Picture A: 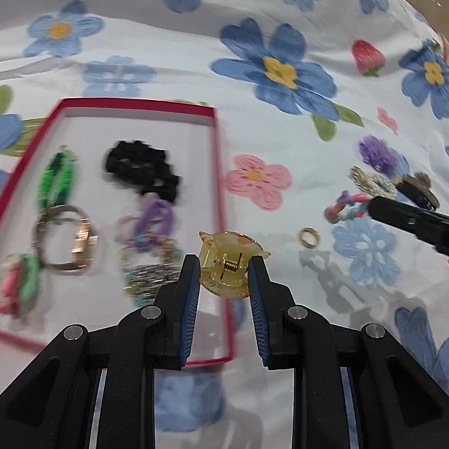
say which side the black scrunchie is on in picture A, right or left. left
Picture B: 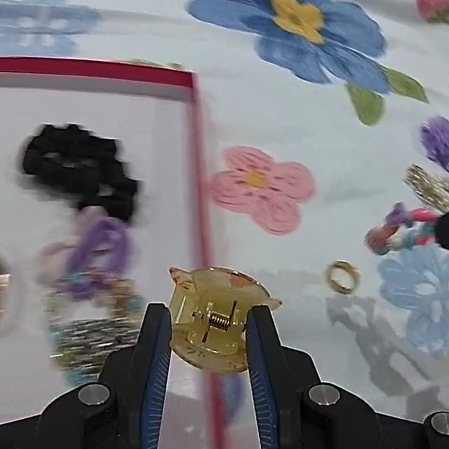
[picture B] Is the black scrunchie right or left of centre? left
